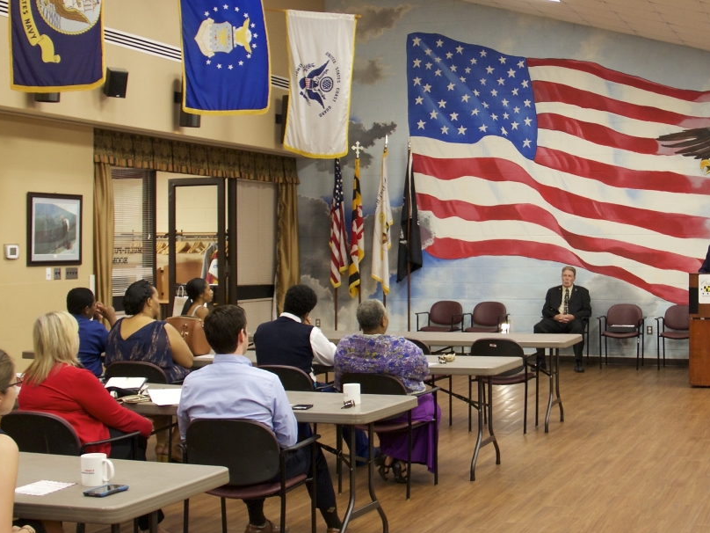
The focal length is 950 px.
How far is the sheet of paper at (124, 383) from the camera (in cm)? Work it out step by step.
Edges: (105, 382), (144, 383)
Actual span ≈ 19.0 cm
Span in pixels = √((144 − 105)² + (383 − 382)²) = 39 px
Distance = focal length × actual span / span in pixels = 950 × 19.0 / 39 = 462.8 cm
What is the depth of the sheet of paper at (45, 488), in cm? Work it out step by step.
Edges: (15, 491), (75, 483)
Actual span ≈ 17.9 cm
Span in pixels = √((75 − 15)² + (491 − 483)²) = 61 px
Distance = focal length × actual span / span in pixels = 950 × 17.9 / 61 = 278.8 cm
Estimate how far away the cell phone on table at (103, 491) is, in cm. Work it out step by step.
Edges: (84, 495), (127, 485)
Actual span ≈ 12.8 cm
Span in pixels = √((127 − 84)² + (495 − 485)²) = 44 px
Distance = focal length × actual span / span in pixels = 950 × 12.8 / 44 = 276.4 cm
